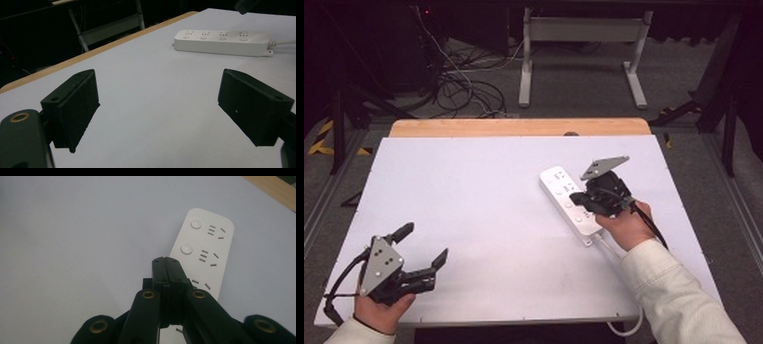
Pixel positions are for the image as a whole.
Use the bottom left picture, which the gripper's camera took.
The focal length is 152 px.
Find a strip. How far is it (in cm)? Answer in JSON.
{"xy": [205, 246], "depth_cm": 18.8}
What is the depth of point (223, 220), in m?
0.208
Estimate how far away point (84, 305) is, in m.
0.181
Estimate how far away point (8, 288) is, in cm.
18.5
